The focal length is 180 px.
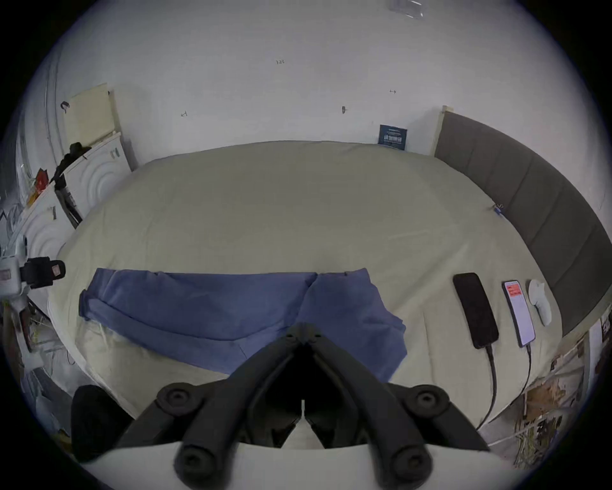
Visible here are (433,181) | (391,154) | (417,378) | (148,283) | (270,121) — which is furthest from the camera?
(270,121)

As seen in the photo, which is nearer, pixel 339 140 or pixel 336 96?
pixel 336 96

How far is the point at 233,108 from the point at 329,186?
0.829 metres

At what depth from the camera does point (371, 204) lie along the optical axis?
1.362 ft

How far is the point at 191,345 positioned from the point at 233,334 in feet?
0.216

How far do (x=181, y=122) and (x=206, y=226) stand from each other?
1027mm

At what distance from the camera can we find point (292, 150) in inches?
28.81

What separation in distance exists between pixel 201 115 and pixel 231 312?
1.159 m

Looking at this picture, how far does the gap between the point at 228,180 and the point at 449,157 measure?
1.020 metres

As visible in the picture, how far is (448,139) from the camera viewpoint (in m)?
0.639

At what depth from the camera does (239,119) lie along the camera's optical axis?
82.2cm

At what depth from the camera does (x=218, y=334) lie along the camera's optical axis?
20.3 centimetres

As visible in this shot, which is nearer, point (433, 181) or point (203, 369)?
point (203, 369)

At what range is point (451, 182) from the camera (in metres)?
0.520

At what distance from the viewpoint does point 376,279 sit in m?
0.274

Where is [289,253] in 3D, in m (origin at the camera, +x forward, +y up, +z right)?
(0.314, -0.014, -0.029)

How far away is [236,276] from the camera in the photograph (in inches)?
10.85

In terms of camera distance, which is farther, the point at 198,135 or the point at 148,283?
the point at 198,135

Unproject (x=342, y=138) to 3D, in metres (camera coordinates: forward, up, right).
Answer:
(0.895, 0.606, 0.205)

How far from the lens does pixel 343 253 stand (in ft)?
1.023

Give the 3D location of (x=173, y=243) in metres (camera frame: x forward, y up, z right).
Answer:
(0.332, 0.004, -0.295)

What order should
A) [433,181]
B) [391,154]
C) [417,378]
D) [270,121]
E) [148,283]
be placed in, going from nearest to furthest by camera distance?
[417,378] < [148,283] < [433,181] < [391,154] < [270,121]

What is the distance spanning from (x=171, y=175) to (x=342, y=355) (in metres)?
0.920
